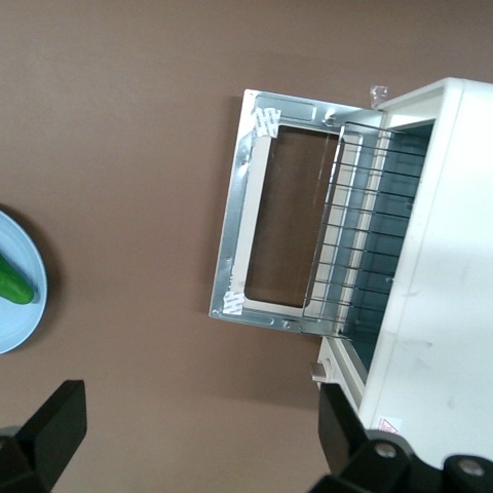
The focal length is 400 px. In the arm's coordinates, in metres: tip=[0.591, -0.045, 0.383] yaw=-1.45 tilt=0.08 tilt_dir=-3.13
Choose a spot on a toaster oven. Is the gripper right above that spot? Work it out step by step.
Toaster oven: pixel (477, 267)
Going straight down, the gripper lands at: (230, 230)
Gap right in the image: about 0.208 m
Gap up in the image: about -0.004 m
Image right, in the arm's axes = (cos(yaw), sin(yaw)) = (cos(-1.45), sin(-1.45)) = (0.121, -0.993)
Image up, in the arm's axes = (-sin(yaw), cos(yaw)) = (0.993, 0.121)
Move = gap right * image right + gap up * image up = 0.208 * (0.121, -0.993) + (-0.004) * (0.993, 0.121) = (0.021, -0.207) m
Goal = tip + move = (0.591, -0.045) + (0.021, -0.207) = (0.612, -0.252) m
Distance to move = sqrt(0.021^2 + (-0.207)^2) = 0.208 m
Lined up (within 0.02 m)? 0.208 >= 0.02, so no
